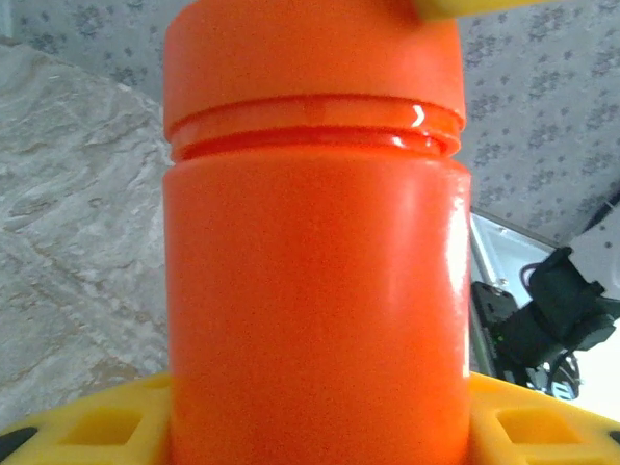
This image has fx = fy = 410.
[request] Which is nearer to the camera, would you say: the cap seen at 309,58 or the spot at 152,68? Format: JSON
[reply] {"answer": "cap seen at 309,58"}
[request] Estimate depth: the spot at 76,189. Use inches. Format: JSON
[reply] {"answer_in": 15.6}
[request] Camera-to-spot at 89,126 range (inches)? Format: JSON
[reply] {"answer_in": 18.5}
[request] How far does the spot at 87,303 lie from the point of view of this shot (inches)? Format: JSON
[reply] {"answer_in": 12.7}
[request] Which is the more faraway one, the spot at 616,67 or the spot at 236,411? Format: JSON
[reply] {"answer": "spot at 616,67"}
